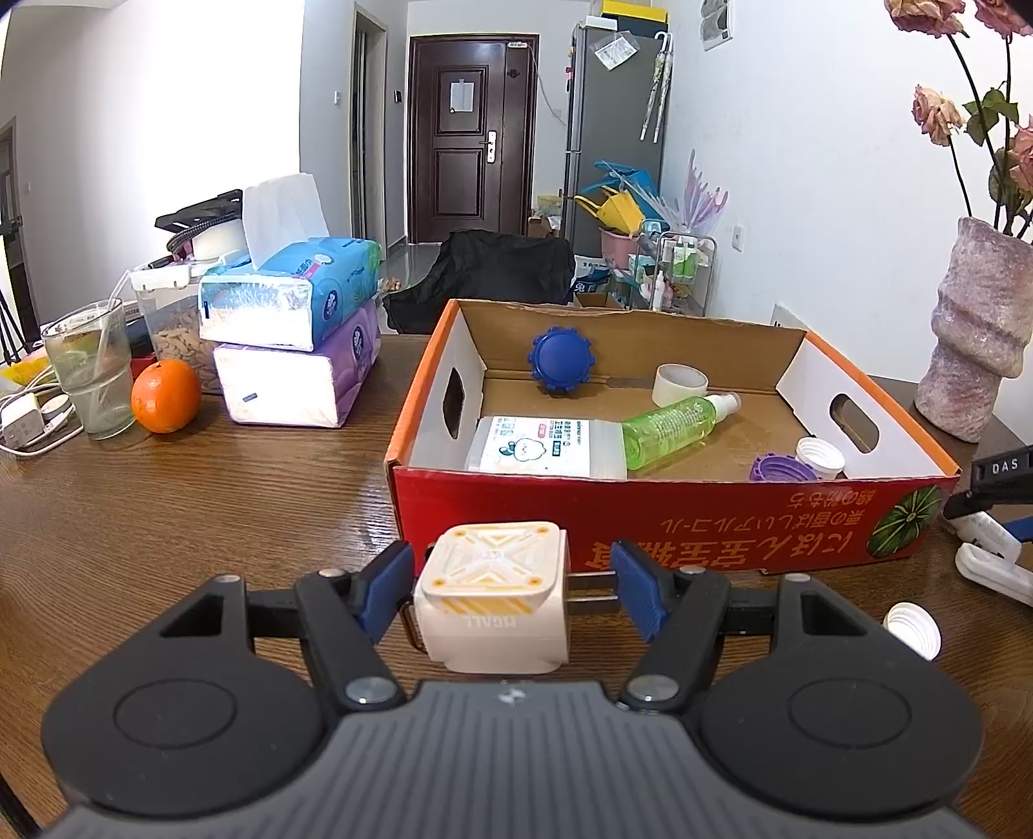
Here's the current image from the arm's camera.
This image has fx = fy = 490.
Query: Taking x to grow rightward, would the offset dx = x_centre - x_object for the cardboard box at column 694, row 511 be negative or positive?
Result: negative
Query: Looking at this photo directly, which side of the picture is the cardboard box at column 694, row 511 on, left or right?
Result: right
